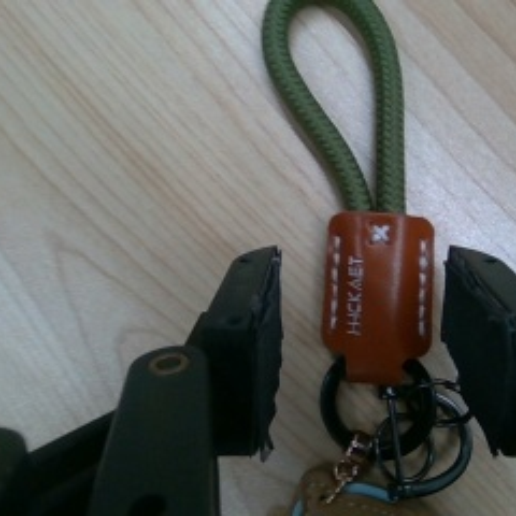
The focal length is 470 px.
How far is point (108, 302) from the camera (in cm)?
12.0
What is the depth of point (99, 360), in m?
0.120
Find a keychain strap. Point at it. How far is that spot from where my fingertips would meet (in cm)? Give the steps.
Where the fingertips would meet: at (360, 284), depth ≈ 11.2 cm
Keychain strap: at (278, 22), depth ≈ 11.8 cm
Forward = object depth - fingertip depth = 11.8 - 11.2 = 0.6 cm
Right of the fingertips ≈ -2.0 cm
Down from the fingertips ≈ -6.6 cm
Distance = √(forward² + right² + down²) = √(0.6² + (-2.0)² + (-6.6)²) = 6.9 cm
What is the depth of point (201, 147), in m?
0.122
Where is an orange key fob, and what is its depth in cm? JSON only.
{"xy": [377, 310], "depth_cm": 10.2}
